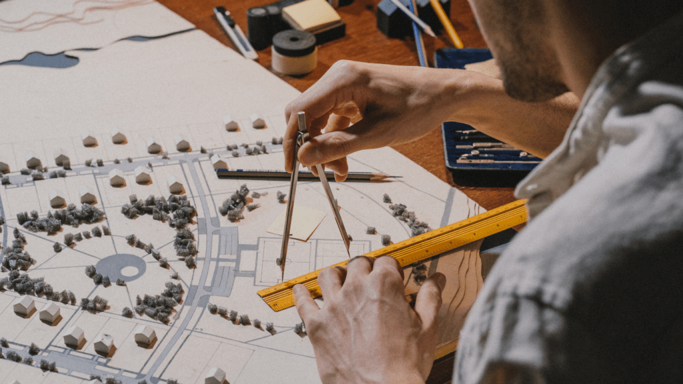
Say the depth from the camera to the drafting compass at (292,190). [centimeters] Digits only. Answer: 53.4
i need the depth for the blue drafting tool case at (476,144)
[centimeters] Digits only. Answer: 65.2
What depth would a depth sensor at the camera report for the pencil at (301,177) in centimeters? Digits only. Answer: 64.0
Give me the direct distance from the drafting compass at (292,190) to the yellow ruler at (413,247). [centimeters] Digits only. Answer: 12.5
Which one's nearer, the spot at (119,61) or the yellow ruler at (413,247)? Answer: yellow ruler at (413,247)
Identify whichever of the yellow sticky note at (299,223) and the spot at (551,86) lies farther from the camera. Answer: yellow sticky note at (299,223)
